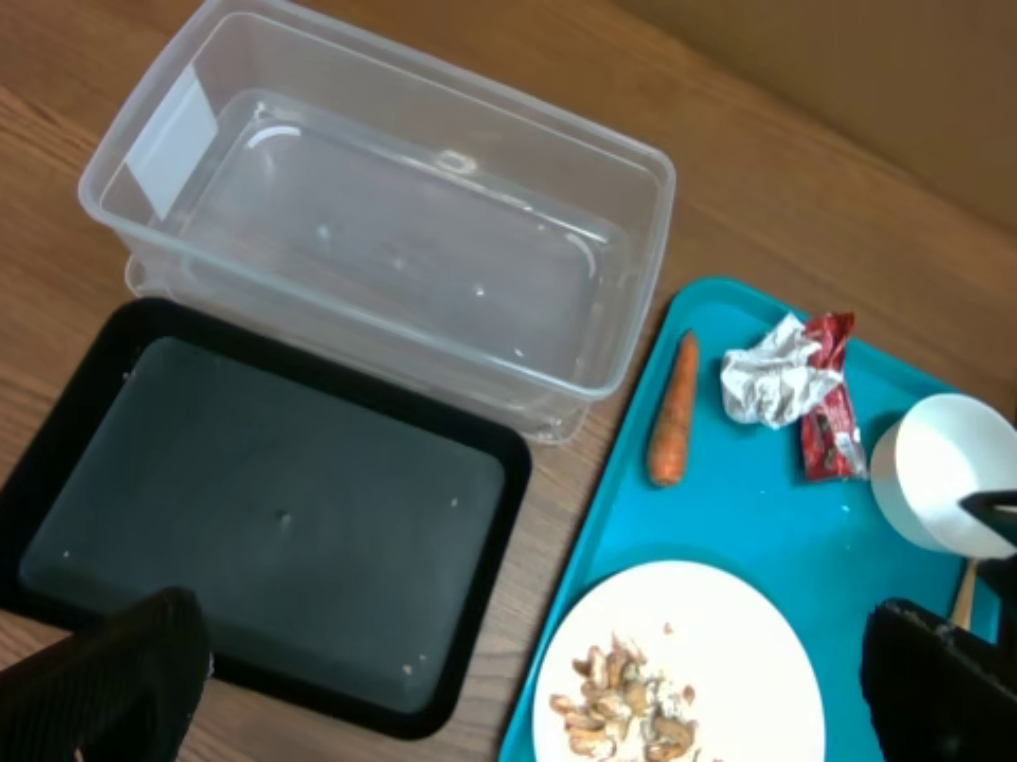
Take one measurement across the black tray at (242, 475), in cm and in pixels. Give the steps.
Physical span ≈ 27.4 cm
Edge pixels: (35, 438), (490, 586)
Span in pixels = √((490 − 35)² + (586 − 438)²) = 478 px
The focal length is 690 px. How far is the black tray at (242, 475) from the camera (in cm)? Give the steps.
Distance = focal length × physical span / span in pixels = 690 × 27.4 / 478 = 39.6 cm
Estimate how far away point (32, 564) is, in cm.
38.6
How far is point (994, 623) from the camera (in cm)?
50.2
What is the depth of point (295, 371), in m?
0.450
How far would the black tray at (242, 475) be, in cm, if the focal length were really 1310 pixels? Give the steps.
Distance = focal length × physical span / span in pixels = 1310 × 27.4 / 478 = 75.1 cm
